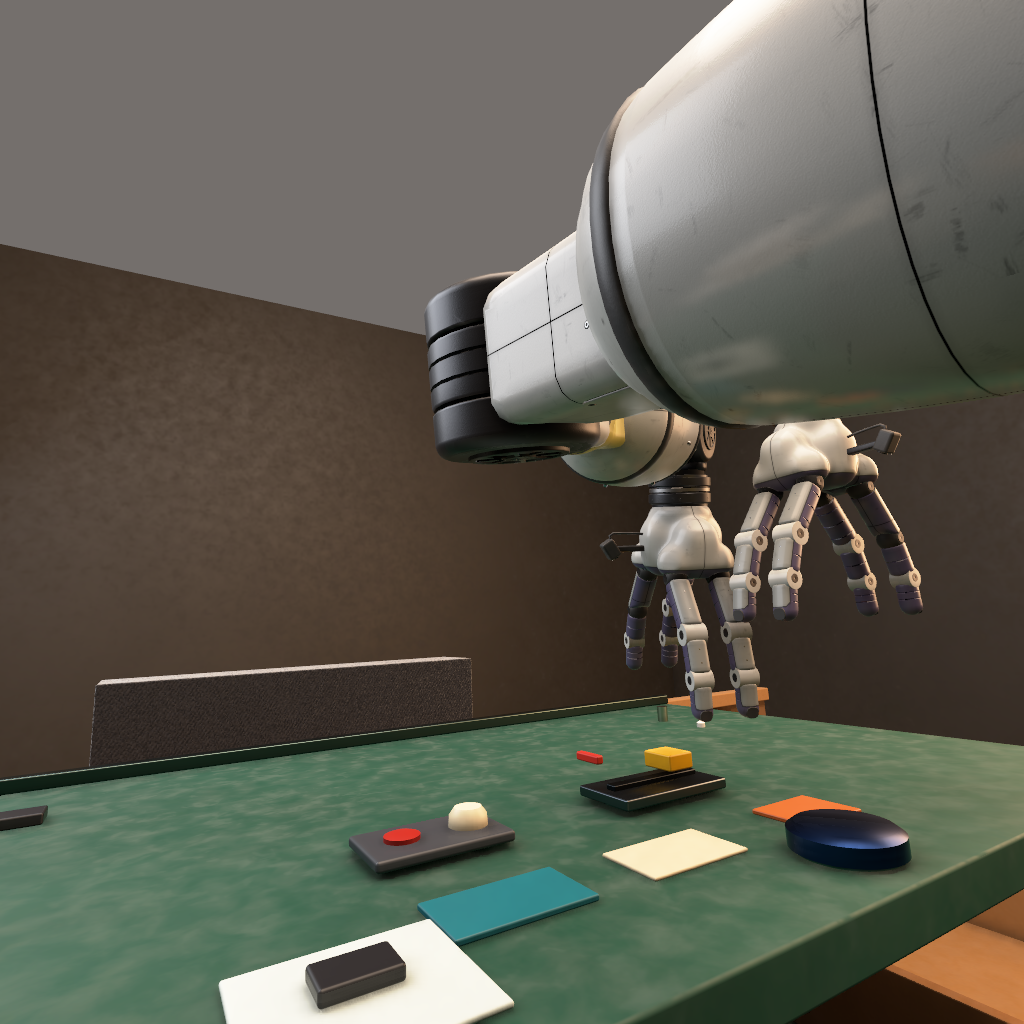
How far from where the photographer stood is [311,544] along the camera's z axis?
3.275 meters

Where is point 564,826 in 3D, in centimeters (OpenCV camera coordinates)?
(6.3, 38.0, 74.2)

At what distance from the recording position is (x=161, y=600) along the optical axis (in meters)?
2.881

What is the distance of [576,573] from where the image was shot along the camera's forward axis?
4.121 m

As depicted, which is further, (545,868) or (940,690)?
(940,690)

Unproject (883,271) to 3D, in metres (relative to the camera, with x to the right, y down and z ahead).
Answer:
(0.098, -0.063, 0.161)

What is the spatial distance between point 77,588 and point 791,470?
3036 mm

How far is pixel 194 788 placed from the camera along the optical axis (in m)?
1.012

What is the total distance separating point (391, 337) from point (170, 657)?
2.129 meters

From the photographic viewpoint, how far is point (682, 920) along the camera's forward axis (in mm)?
498

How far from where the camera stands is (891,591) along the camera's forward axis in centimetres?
313.2

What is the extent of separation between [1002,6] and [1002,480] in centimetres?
335.3

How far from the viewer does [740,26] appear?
0.182m

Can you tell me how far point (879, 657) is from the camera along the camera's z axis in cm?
316.5

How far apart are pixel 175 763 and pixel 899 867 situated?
3.788 feet

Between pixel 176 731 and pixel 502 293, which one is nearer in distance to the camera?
pixel 502 293

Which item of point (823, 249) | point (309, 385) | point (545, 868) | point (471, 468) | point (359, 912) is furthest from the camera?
point (471, 468)

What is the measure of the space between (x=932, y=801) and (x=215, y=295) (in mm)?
3586

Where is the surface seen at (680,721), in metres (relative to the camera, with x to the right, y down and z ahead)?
(0.402, 0.499, 1.464)

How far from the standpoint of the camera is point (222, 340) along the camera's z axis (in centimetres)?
323.2

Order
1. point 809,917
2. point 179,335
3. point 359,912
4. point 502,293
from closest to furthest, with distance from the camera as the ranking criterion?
point 502,293 → point 809,917 → point 359,912 → point 179,335

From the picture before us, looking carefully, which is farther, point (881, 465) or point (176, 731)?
point (881, 465)

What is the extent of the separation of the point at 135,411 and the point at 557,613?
2.612 m
